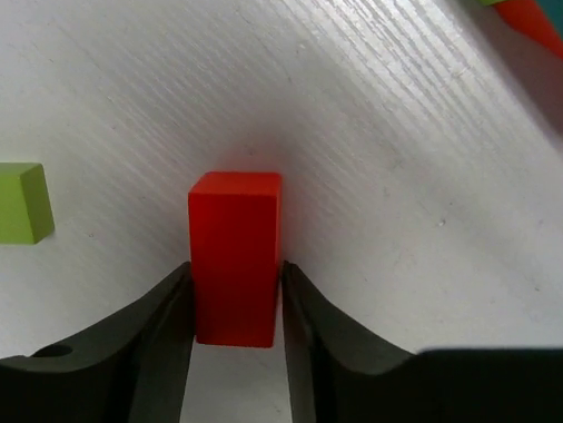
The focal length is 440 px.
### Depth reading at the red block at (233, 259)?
12.3 cm.

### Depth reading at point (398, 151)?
13.6 cm.

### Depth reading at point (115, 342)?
8.0 cm.

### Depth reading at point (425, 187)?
13.9 cm.

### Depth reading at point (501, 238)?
14.3 cm.

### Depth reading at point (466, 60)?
12.7 cm.

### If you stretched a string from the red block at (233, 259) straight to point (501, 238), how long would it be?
8.7 cm.

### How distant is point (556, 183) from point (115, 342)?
13.3 cm.

